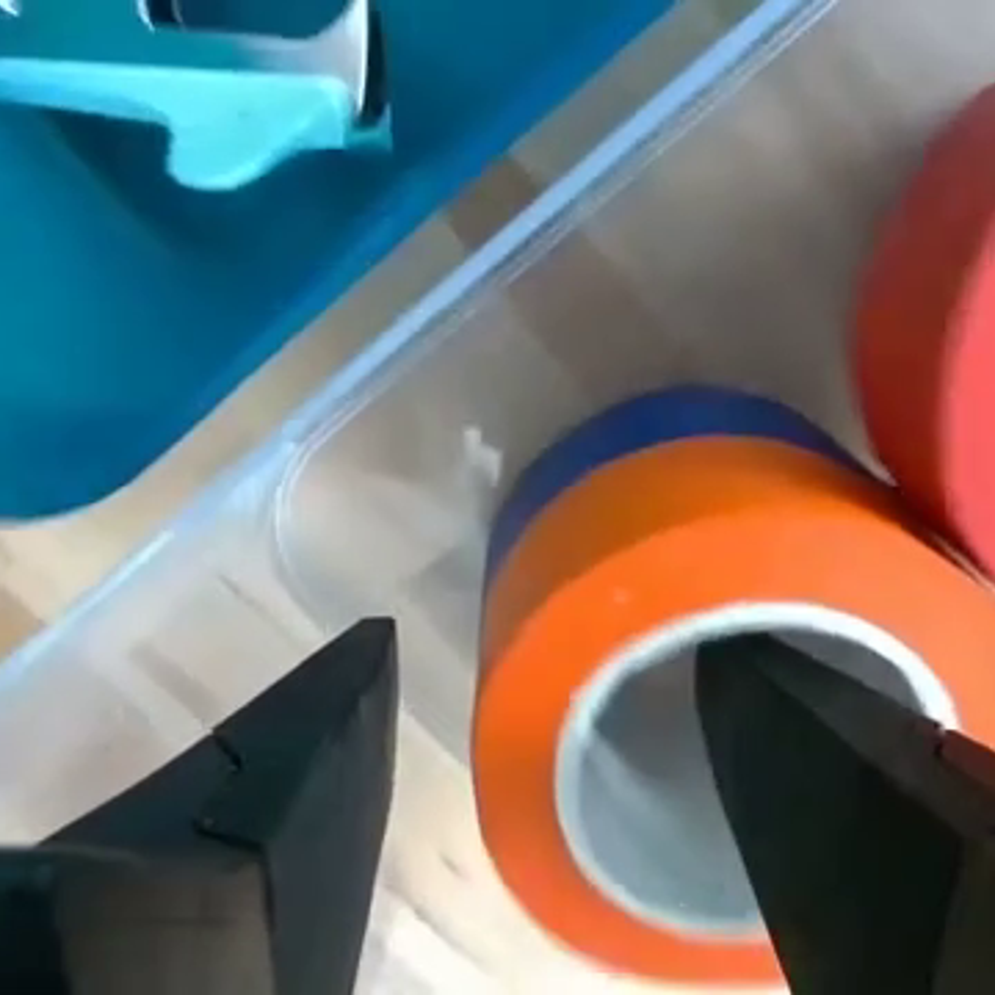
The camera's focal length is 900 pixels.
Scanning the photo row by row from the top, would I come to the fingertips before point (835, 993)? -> yes
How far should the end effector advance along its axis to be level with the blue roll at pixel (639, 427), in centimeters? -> 1.4
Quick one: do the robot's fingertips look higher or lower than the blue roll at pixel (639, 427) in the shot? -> lower
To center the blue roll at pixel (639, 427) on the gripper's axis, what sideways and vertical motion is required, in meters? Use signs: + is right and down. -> 0.010, -0.024
